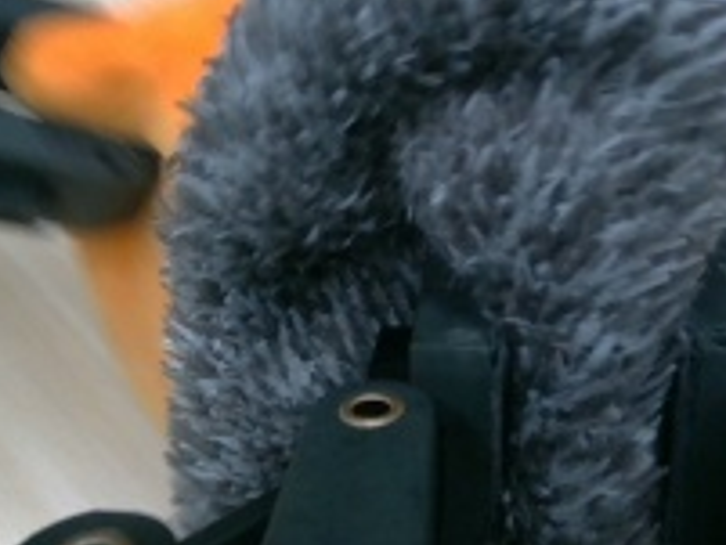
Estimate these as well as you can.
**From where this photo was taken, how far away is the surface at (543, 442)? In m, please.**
0.08

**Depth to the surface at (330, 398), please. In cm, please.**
7

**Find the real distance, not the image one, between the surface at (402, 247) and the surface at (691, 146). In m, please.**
0.03

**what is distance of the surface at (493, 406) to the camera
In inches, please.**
3

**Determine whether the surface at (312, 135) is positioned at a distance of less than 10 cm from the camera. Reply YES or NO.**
YES

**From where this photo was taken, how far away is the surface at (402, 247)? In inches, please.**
3

